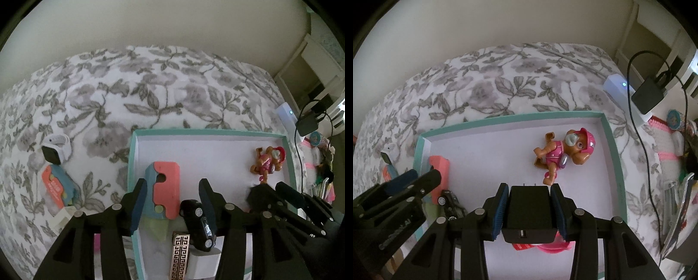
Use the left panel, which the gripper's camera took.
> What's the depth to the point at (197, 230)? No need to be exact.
Somewhere near 5 inches.
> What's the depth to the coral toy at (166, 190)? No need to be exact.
Somewhere near 6 inches.
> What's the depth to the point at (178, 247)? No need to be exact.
Somewhere near 5 inches.
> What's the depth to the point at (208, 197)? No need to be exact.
Somewhere near 4 inches.
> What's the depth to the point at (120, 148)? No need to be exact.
Somewhere near 7 inches.
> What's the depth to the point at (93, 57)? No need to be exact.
Somewhere near 10 inches.
